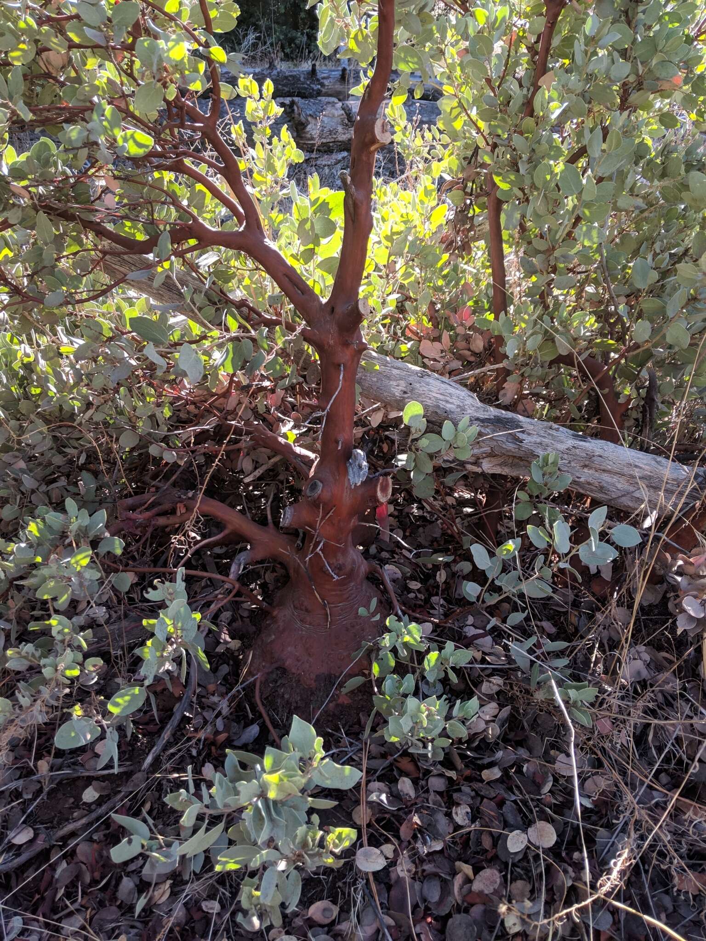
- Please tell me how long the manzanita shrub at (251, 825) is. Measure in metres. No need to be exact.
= 0.3
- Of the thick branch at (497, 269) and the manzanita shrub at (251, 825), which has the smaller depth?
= manzanita shrub
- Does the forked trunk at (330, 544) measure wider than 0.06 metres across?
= Yes.
